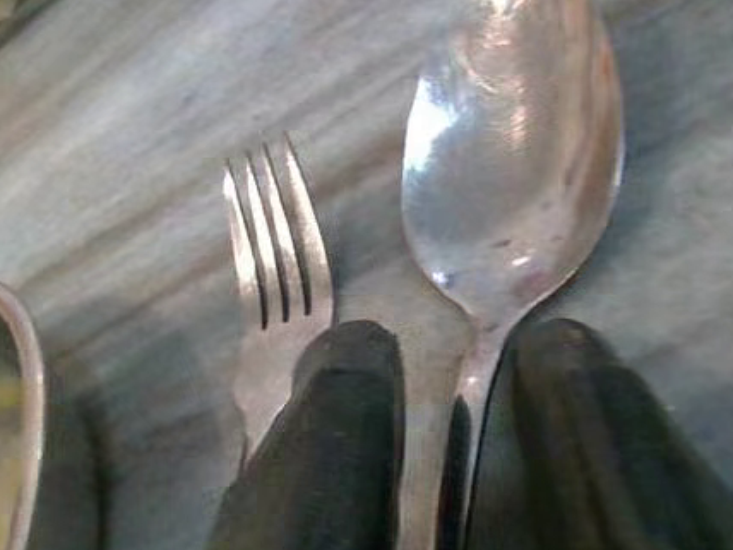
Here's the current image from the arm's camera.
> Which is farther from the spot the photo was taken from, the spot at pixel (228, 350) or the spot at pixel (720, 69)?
The spot at pixel (228, 350)
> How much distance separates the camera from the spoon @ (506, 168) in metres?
0.117 m
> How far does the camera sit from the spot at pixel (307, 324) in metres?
0.129 m
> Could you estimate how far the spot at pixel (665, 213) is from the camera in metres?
0.101 m
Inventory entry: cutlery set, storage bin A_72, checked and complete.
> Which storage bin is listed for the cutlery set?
A_72
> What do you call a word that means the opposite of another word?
An antonym
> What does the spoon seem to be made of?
It seems to be made of shiny metal, probably stainless steel.
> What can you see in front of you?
I can see a fork, a spoon, my two dark gripper fingers, a streaked grey surface and the curved rim of something at the left edge.
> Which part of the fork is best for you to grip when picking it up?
Its handle, not the tines
